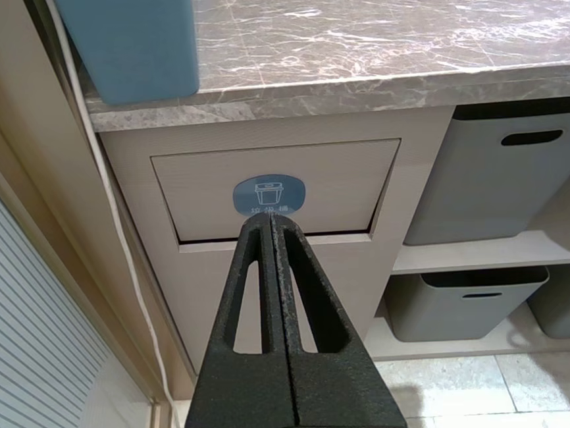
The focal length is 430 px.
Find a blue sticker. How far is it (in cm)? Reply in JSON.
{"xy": [268, 191], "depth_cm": 59.3}
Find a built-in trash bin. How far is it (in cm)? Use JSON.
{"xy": [450, 305], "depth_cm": 92.7}
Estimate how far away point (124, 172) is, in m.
0.54
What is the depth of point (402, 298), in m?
1.01
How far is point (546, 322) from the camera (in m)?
1.07
